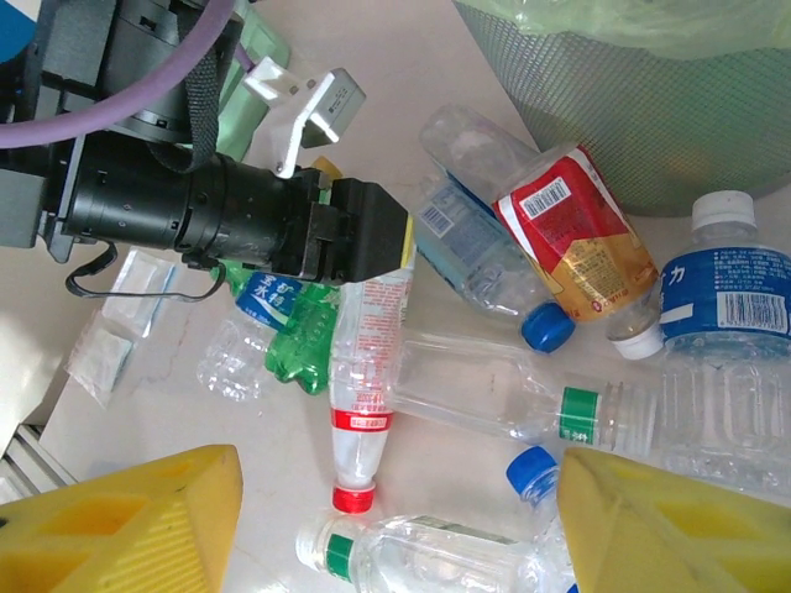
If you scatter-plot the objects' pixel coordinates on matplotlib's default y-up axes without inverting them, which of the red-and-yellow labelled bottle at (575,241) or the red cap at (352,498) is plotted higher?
the red cap

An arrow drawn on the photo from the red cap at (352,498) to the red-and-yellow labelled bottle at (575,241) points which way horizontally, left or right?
right

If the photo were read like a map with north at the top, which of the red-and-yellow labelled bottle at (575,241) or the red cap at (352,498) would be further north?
the red-and-yellow labelled bottle

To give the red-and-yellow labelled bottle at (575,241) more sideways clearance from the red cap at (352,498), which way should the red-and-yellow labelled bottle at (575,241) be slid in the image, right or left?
right

